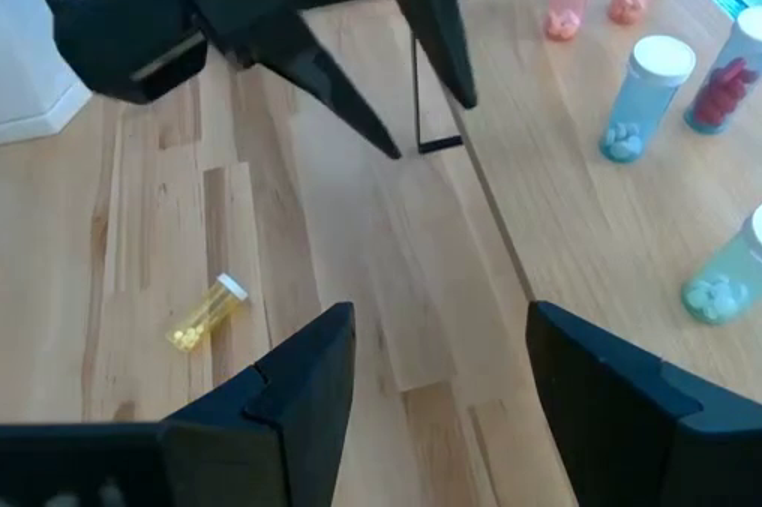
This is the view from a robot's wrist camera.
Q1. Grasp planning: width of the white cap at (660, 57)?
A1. 2.6 cm

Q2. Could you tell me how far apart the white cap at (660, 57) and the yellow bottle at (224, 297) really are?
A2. approx 32.8 cm

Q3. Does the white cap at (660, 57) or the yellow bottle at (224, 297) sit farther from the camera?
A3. The yellow bottle is more distant.

